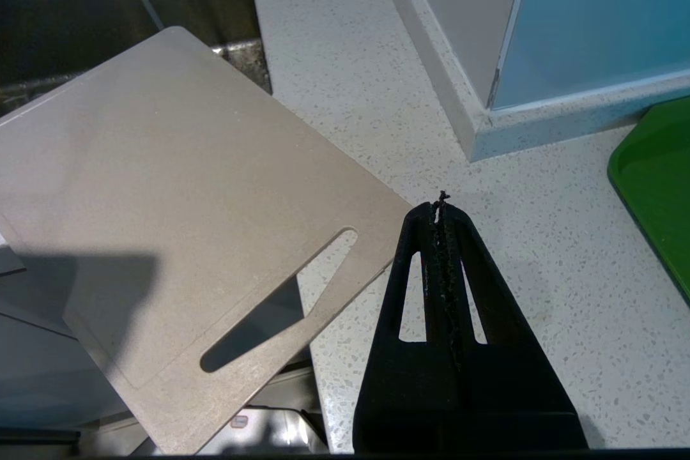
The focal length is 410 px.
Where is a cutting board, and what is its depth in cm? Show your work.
Pixel: (179, 210)
Edge pixels: (63, 316), (281, 105)
Size in pixels = √((281 - 63)² + (316 - 105)²) = 303 px
Actual size ≈ 24.8 cm
Depth = focal length × actual size / size in pixels = 410 × 24.8 / 303 = 33.6 cm
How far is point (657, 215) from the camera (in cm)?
34.5
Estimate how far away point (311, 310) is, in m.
0.31
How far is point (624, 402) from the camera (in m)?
0.28
